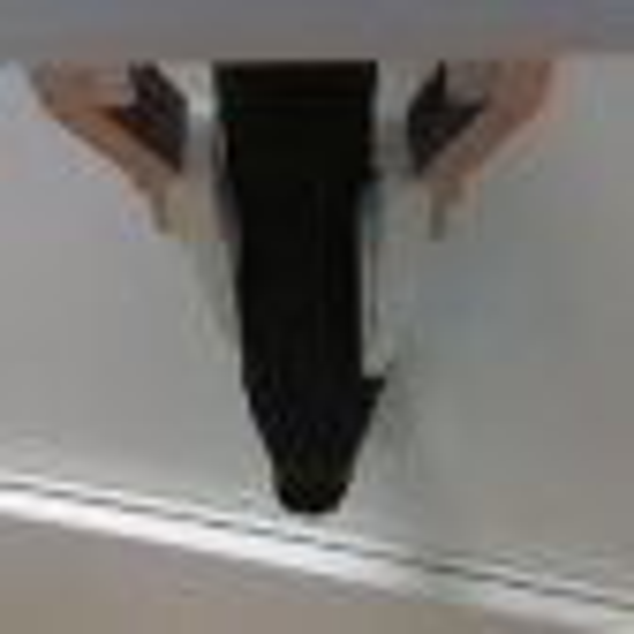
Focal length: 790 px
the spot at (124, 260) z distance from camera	24.6 cm.
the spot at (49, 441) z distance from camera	30.1 cm.
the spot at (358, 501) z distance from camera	29.4 cm.
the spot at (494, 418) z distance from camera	26.0 cm.
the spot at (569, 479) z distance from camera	26.9 cm.
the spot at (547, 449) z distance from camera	26.4 cm.
